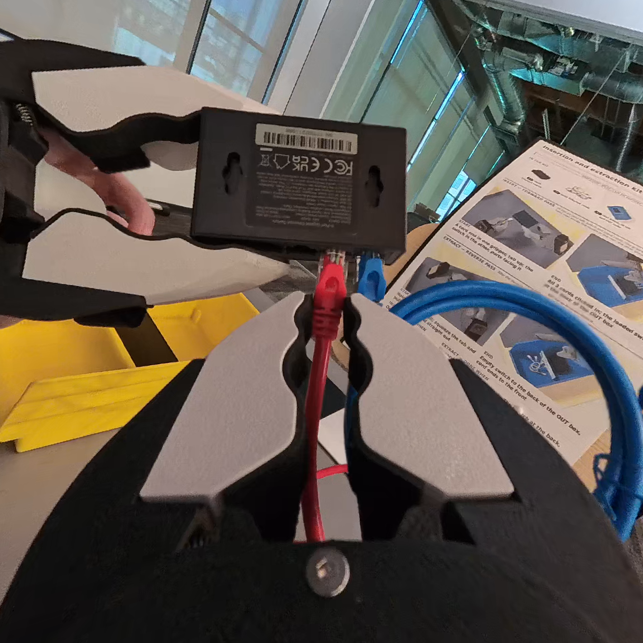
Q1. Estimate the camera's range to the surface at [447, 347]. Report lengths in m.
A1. 0.449 m.

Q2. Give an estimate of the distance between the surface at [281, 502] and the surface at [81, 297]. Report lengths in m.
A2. 0.105 m.

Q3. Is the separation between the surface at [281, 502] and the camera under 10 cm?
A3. Yep.

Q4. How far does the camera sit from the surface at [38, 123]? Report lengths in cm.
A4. 14.6 cm.

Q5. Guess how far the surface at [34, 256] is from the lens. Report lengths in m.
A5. 0.130 m.

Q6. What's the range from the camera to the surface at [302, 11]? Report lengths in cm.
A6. 289.1 cm.

